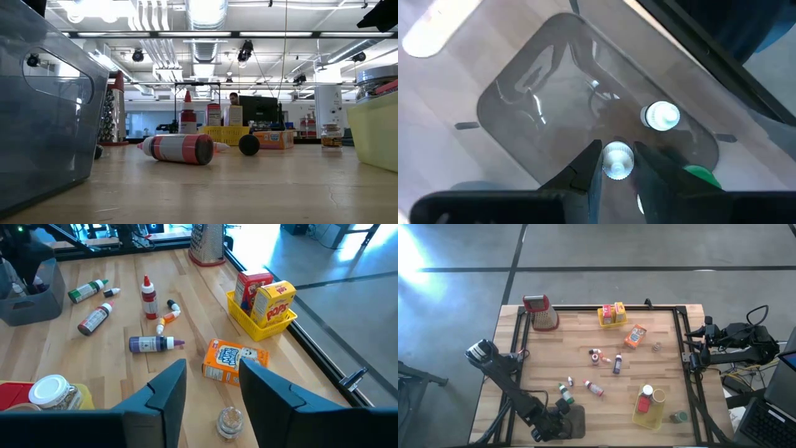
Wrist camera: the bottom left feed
how much further forward from fingertips to the small jar near [229, 422]
Use cm.
14.0 centimetres

How far to the left or right of where the gripper is pointing is the small jar near [229, 422]? Use cm.
Right by 3.7 centimetres

What's the end-effector-frame vertical offset between the gripper's line and the small jar near [229, 422]? Use cm.
Down by 17.4 centimetres

